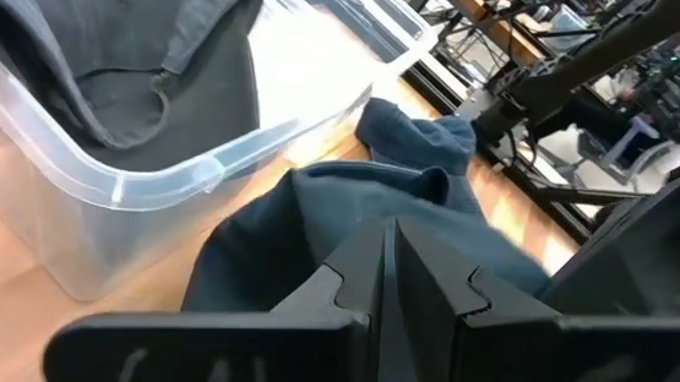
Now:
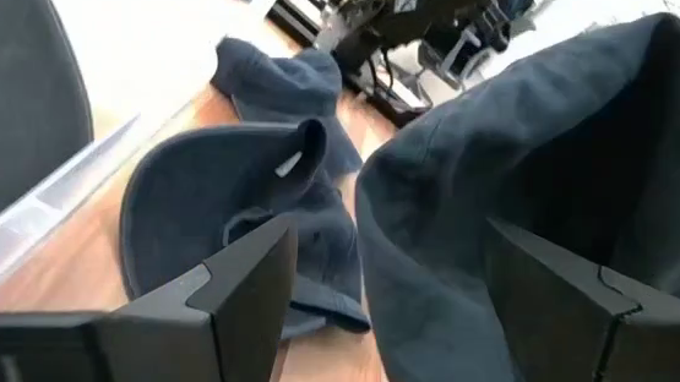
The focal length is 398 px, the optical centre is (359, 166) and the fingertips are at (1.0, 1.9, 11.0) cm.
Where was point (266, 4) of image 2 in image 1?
[403, 64]
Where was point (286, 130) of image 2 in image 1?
[411, 174]
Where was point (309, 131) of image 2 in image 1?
[433, 180]
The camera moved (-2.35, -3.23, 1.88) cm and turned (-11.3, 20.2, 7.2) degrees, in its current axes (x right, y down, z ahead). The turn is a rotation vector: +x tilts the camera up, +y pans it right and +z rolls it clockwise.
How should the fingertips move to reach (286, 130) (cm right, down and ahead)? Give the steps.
Match in image 1: (411, 174)
Lens distortion: small
With the camera's turn undone = (411, 174) rotated by (11.3, -20.2, -7.2) degrees = (264, 96)
Disparity in y = 96 - 130 = -34 px
Pixels from centre = 96 - 166 = -70 px
Depth = (focal length * move down - pixels from centre * move ahead) / disparity = (398 * (-3.23) - (-70) * 1.88) / (-34) = (-1285.54 - (-131.6)) / (-34) = -1153.94 / (-34) = 33.9 cm
Right of the camera = (x - centre x) * depth / focal length = (286 - 359) * 33.9 / 398 = -6.2 cm
Down from the camera = (y - centre y) * depth / focal length = (130 - 166) * 33.9 / 398 = -3.1 cm
Offset = (right, down, depth) - fingertips = (-6.2, -3.1, 33.9) - (1.0, 1.9, 11.0) = (-7.2, -5.0, 22.9) cm
Is that point where the fingertips would close? no
